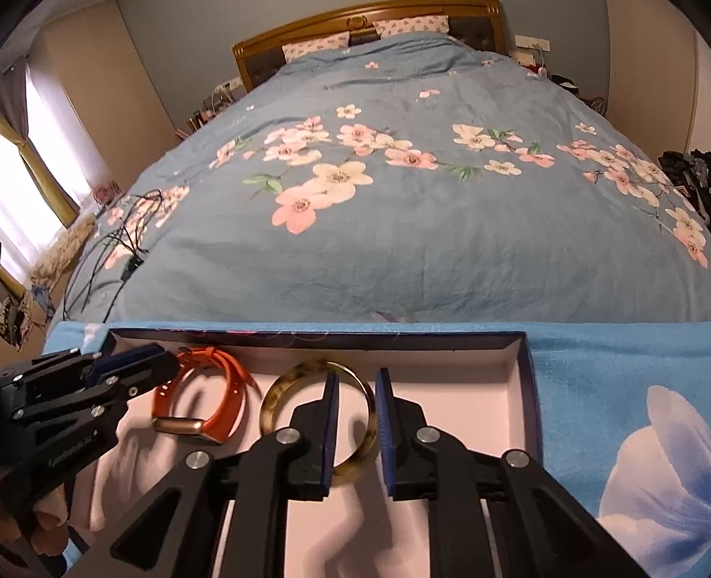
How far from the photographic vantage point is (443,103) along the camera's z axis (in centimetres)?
64.9

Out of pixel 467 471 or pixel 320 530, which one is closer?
pixel 467 471

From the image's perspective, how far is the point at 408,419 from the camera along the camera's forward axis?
8.6 centimetres

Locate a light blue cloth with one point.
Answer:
(617, 384)

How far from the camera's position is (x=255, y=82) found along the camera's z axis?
1656 mm

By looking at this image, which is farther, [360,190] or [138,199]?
[138,199]

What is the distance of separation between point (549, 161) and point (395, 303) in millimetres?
394

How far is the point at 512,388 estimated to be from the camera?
4.67 inches

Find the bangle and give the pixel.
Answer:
(270, 403)

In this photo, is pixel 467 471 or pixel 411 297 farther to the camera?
pixel 411 297

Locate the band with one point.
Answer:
(234, 384)

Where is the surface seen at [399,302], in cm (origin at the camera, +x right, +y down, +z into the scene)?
(4.5, 1.4, 30.1)

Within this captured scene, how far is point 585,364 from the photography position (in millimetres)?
116

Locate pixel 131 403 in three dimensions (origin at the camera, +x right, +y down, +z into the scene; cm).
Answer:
(-17.9, 8.7, 17.0)

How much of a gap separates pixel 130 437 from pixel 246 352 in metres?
0.130

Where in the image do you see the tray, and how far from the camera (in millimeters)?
[528, 375], 103 millimeters

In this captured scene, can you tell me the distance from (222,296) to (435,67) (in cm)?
132.6

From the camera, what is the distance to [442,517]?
0.046 m

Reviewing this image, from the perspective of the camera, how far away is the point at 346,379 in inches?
5.74

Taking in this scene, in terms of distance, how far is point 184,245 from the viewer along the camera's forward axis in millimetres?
387

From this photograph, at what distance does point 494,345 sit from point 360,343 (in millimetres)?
62
